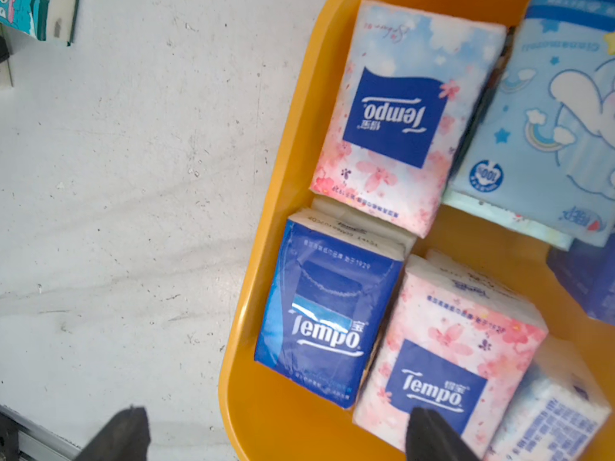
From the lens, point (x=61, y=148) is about 0.28m away.
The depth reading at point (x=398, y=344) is 0.17m.
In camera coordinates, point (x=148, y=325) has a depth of 0.29m.
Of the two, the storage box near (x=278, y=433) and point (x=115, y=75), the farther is point (x=115, y=75).
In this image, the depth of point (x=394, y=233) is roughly 0.19m.
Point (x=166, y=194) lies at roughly 0.26m from the camera.
